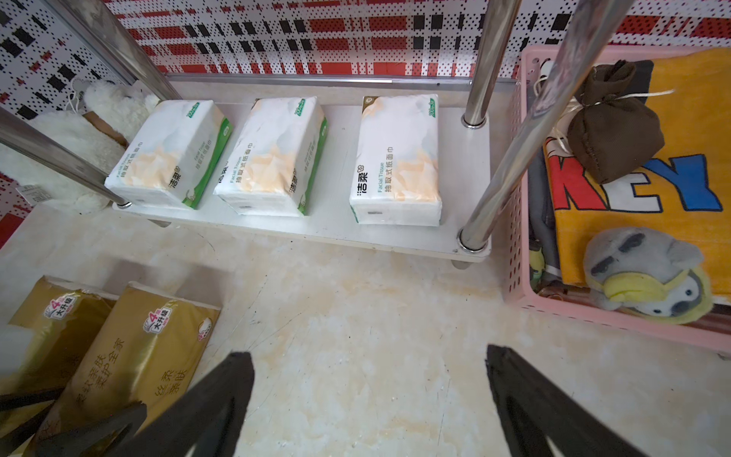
- distance from fingertips to the brown pouch at (615, 134) (mm): 326
- the pink crate at (575, 311) horizontal offset from tool tip (mm; positive means right): 177
- remaining fingertip advance to the pink crate at (575, 311) (mm): 105
